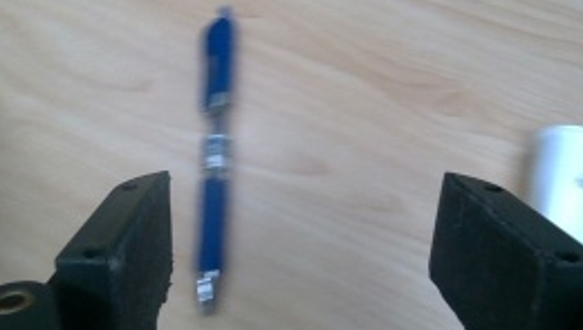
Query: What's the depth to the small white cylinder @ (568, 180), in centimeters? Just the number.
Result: 19.3
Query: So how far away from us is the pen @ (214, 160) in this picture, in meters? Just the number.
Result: 0.203
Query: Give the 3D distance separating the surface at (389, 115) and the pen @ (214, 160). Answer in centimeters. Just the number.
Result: 8.4
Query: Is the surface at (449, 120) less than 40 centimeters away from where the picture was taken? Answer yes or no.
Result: Yes
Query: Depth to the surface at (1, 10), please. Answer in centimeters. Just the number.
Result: 24.5
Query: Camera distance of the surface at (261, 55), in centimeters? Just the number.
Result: 24.0
